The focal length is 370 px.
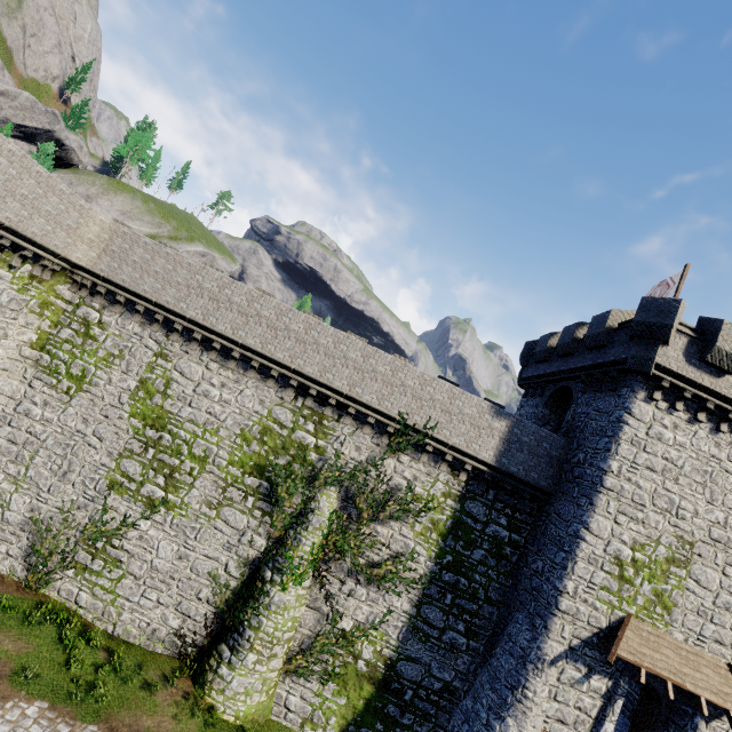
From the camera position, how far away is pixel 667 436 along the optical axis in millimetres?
14922

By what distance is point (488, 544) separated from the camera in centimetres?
1691

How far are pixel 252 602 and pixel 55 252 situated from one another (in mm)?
17108

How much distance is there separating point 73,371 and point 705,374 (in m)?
27.3

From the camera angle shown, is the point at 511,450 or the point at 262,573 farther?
the point at 511,450

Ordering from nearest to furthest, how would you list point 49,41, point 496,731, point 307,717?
point 496,731
point 307,717
point 49,41

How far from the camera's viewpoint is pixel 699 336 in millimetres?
14945

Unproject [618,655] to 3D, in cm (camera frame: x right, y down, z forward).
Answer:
(894, 1028, 1298)

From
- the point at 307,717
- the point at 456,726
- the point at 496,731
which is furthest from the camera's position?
the point at 307,717

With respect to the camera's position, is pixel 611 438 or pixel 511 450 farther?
pixel 511 450

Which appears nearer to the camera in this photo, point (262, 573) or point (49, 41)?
point (262, 573)

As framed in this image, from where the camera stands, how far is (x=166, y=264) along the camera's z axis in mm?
17203

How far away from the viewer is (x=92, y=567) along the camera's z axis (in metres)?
15.9

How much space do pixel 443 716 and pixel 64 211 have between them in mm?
27026

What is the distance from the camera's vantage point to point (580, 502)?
49.0ft

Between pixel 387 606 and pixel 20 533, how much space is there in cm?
1637

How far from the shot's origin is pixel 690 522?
47.7 ft

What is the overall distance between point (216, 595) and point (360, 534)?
268 inches

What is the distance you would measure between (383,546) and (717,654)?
13.2 m

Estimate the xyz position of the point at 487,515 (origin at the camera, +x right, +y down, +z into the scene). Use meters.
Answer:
(5.68, 6.96, 17.08)

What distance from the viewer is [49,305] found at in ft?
55.7

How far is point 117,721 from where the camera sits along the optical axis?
12.4m

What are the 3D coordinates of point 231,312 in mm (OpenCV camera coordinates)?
(-6277, -2484, 17094)
